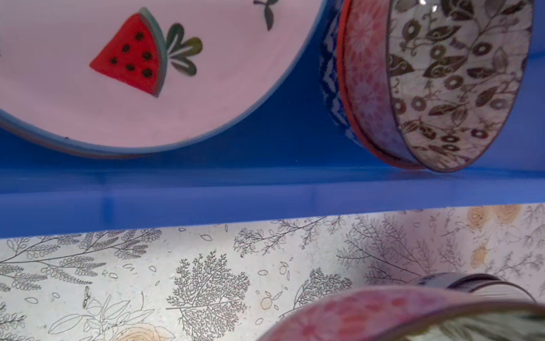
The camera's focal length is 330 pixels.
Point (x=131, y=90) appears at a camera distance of 0.152 meters.
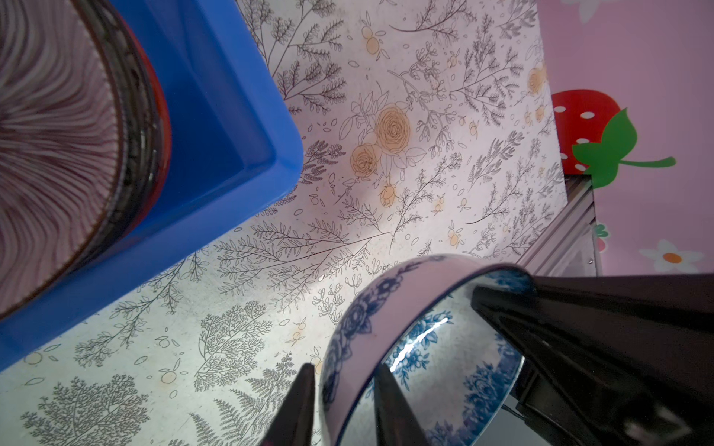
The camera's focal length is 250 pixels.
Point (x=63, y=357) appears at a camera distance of 0.156 meters.
